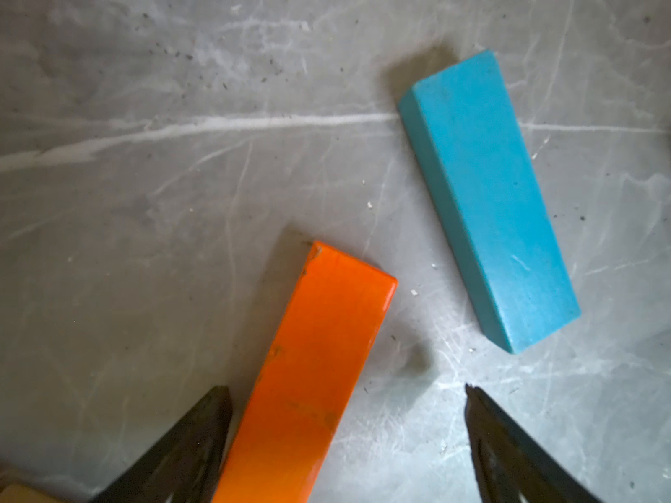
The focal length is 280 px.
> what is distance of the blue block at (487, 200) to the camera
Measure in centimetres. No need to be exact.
9 centimetres
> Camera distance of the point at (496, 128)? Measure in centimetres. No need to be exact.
9 centimetres
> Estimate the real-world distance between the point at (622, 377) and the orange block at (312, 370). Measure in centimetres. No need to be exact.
13 centimetres
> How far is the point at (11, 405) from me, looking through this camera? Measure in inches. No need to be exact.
4 inches
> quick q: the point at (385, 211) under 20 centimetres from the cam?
yes
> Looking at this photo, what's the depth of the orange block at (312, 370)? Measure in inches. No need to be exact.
3 inches
